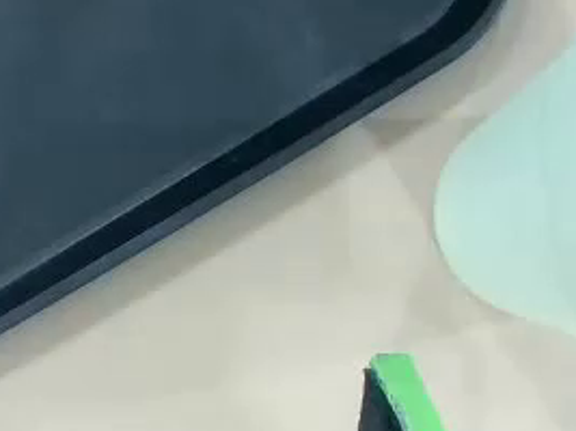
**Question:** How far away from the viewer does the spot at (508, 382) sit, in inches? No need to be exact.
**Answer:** About 10 inches

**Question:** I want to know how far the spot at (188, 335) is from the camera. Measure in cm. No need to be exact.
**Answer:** About 25 centimeters

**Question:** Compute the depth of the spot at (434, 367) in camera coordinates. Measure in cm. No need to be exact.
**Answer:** About 25 centimeters

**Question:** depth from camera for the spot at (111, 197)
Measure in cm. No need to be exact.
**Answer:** About 25 centimeters

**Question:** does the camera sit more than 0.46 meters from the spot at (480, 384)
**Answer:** No

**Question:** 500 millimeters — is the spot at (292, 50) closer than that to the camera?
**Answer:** Yes

